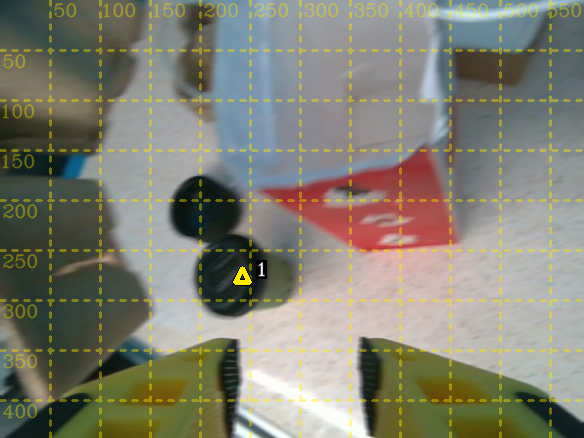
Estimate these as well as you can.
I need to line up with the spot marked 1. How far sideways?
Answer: 5.2 cm to the left
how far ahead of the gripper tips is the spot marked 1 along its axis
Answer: 22.5 cm
